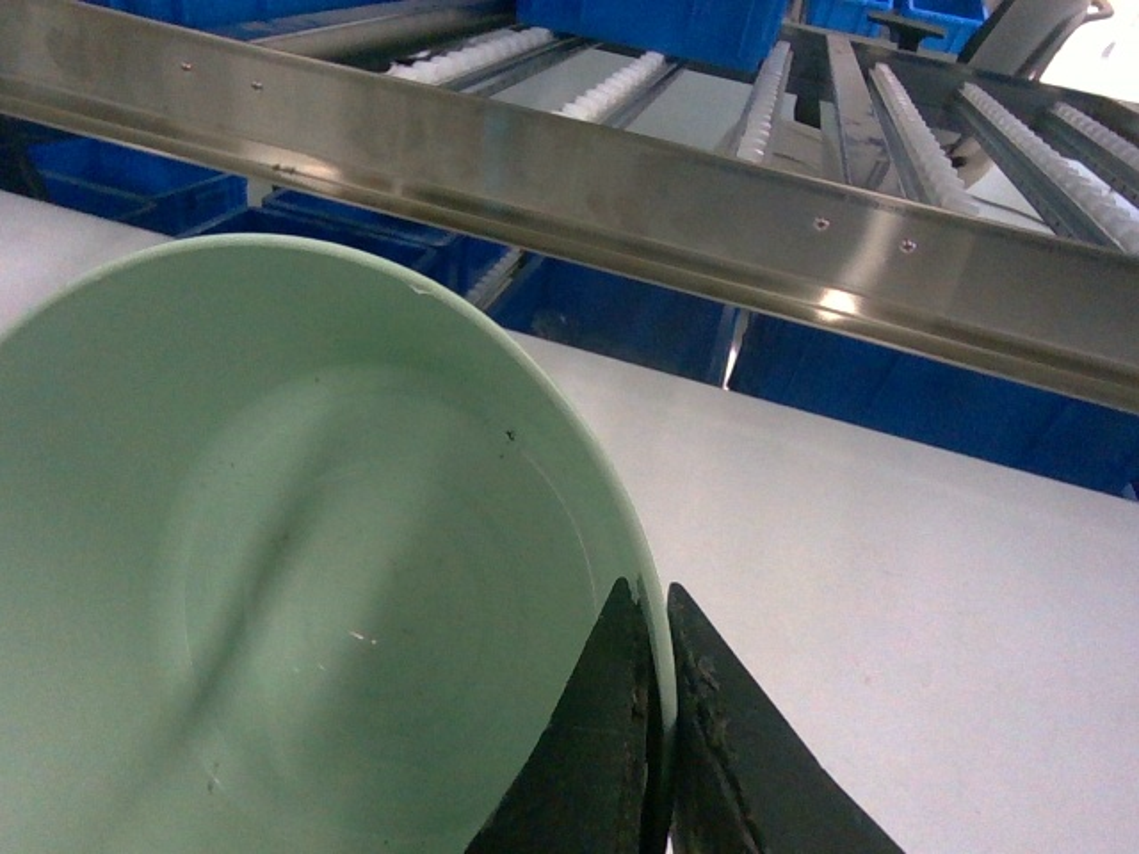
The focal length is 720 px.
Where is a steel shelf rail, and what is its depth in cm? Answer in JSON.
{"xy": [1038, 310], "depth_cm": 47.3}
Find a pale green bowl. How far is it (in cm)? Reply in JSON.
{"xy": [317, 538], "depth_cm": 13.8}
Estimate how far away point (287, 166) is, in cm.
55.4
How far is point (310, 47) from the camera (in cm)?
59.3
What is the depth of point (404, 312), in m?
0.10
